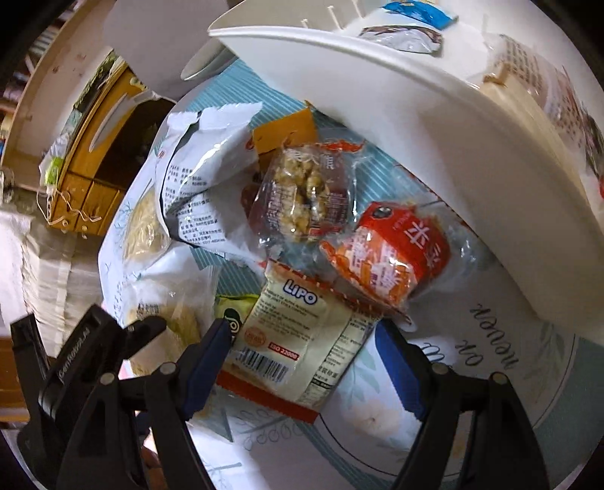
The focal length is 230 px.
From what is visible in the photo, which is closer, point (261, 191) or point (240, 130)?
point (240, 130)

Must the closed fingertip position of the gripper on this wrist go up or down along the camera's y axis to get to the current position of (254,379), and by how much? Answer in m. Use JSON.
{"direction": "down", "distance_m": 0.028}

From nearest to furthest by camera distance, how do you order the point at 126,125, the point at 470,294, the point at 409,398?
the point at 409,398
the point at 470,294
the point at 126,125

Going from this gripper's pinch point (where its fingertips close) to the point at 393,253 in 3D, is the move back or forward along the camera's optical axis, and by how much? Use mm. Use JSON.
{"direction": "back", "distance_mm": 39}

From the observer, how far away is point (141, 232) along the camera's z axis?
163 millimetres

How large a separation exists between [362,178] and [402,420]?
14.9 centimetres

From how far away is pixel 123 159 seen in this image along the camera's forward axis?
36.16 inches

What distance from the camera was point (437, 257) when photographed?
92mm

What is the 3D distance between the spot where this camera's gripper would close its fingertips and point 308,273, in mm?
29

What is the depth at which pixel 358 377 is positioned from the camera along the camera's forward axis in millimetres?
118

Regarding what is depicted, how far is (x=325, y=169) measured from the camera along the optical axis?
0.110m

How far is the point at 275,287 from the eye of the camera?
113 millimetres

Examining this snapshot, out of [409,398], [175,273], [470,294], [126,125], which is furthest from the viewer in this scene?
[126,125]

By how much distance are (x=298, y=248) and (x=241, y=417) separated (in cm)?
13.6

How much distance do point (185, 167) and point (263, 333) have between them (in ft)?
0.294

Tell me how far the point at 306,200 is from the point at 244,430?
0.173 metres

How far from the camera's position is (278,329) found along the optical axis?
0.367ft

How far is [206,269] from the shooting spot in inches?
6.01

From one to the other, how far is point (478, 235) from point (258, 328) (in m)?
0.130

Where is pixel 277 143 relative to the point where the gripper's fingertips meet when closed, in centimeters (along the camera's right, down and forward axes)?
(-1.7, -10.9, 0.2)

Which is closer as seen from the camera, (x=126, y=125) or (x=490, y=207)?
(x=490, y=207)

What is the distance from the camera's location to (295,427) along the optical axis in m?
0.128

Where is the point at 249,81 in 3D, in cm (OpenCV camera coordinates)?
(-5.4, -18.4, 18.2)

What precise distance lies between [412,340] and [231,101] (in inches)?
10.01

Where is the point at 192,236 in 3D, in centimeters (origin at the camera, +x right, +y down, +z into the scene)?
(-6.3, -1.3, 12.1)

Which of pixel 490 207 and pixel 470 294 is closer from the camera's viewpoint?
pixel 490 207

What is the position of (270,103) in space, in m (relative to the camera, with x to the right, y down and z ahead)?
(-0.028, -0.135, 0.166)
